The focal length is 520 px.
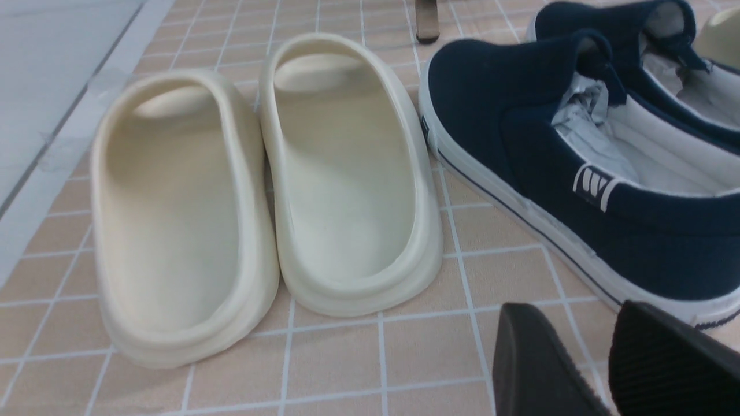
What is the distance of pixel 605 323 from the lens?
0.258 meters

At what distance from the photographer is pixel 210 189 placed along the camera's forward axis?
0.345m

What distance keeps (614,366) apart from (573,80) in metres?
0.233

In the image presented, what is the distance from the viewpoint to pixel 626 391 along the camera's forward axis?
0.353 ft

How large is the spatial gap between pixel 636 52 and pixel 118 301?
319 mm

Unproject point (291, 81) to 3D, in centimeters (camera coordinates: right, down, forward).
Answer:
(-6.4, -10.5, 41.3)

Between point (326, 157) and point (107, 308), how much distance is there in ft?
0.529

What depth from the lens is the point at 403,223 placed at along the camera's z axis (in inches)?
11.60

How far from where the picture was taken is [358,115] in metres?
0.384

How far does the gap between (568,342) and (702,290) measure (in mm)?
62

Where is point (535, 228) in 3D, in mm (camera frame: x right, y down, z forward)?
(93, 8, 300)

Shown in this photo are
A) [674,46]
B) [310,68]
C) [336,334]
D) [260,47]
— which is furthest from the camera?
[260,47]

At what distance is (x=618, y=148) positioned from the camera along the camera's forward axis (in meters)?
0.300

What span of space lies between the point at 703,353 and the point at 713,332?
0.184 m

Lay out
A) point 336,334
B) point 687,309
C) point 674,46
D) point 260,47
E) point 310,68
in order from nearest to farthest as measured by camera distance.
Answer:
point 687,309 < point 336,334 < point 674,46 < point 310,68 < point 260,47

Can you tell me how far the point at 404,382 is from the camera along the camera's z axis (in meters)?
0.247

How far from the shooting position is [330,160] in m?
0.351

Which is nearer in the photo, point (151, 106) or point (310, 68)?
point (151, 106)

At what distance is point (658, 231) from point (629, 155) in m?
0.087

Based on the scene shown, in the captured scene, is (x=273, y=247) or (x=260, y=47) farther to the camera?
(x=260, y=47)

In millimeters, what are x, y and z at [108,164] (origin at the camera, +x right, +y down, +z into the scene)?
(-163, -31, 324)

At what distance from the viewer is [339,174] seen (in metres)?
0.340

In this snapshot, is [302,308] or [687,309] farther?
[302,308]
